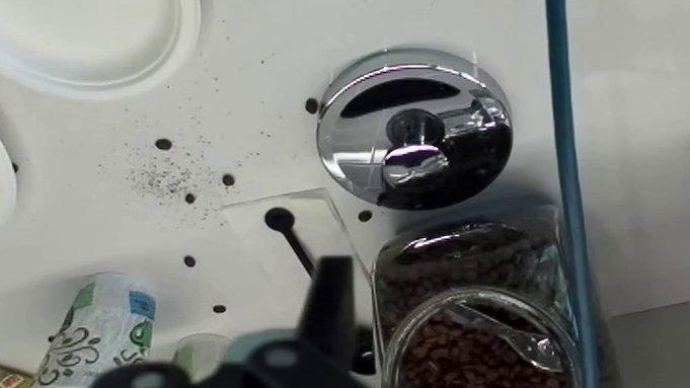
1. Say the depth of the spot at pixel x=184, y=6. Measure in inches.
About 16.5 in.
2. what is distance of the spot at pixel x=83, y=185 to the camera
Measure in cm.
About 54.8 cm.
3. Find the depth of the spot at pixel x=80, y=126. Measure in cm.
About 50.6 cm.
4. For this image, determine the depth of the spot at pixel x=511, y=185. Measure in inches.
About 20.5 in.
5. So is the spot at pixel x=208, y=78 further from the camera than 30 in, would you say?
Nope.
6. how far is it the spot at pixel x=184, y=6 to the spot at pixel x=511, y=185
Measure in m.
About 0.249 m.
